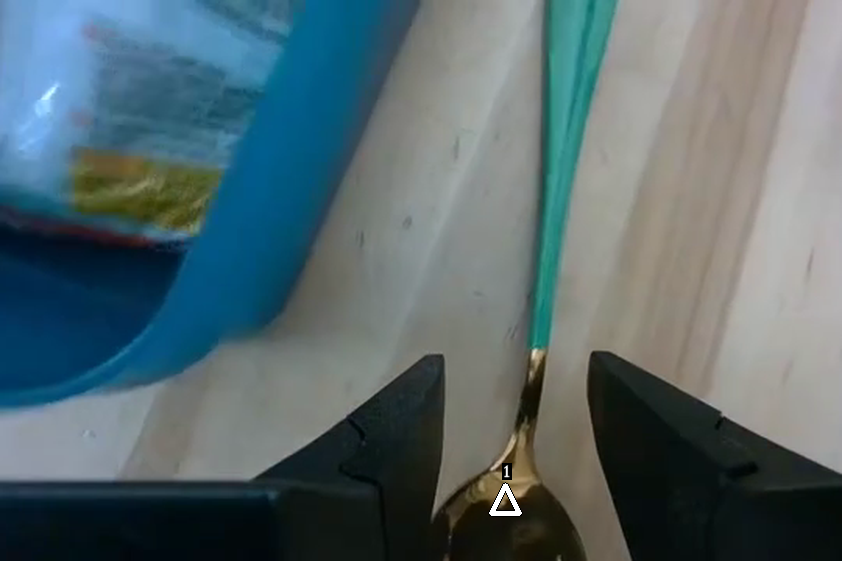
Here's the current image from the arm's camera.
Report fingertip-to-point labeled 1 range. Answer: 32 mm
